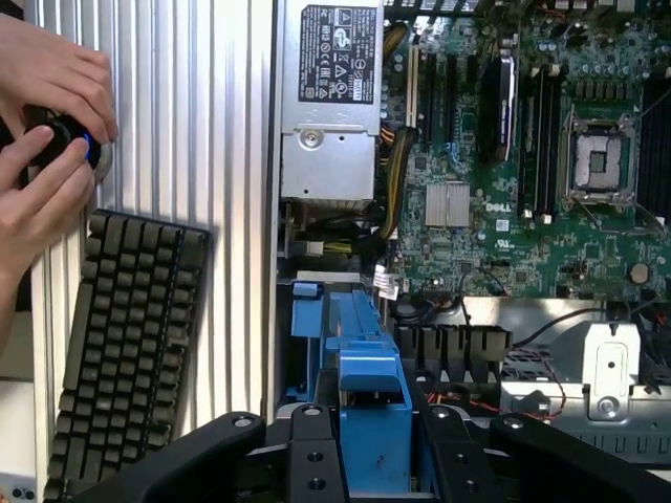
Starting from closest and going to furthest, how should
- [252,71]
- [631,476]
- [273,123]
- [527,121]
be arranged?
[631,476]
[273,123]
[527,121]
[252,71]

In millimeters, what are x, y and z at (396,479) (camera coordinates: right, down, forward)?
(17, 63, 115)

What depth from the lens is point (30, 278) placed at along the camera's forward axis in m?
0.467

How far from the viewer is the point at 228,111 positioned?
450mm

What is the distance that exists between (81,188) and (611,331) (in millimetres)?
511

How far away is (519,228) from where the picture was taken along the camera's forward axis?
43.0 cm

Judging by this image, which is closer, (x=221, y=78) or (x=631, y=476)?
(x=631, y=476)

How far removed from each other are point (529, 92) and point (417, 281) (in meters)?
0.222

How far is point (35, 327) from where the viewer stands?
0.461 m

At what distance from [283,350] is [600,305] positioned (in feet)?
1.150

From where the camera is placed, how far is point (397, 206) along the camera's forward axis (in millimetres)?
354

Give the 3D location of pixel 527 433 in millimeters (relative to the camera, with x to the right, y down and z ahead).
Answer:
(46, 43, 98)

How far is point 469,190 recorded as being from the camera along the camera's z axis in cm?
41.7

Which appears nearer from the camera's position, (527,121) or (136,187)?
(527,121)

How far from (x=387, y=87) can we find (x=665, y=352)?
401mm

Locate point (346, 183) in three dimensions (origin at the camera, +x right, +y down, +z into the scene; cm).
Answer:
(0.8, -4.9, 28.2)

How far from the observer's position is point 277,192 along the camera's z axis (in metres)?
0.279

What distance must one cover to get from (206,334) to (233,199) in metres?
0.154

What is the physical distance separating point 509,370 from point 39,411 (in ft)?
1.679

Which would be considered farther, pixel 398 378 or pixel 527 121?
pixel 527 121

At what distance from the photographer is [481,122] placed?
0.404m

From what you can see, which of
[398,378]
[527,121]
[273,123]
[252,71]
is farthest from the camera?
[252,71]

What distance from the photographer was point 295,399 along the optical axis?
0.333 m
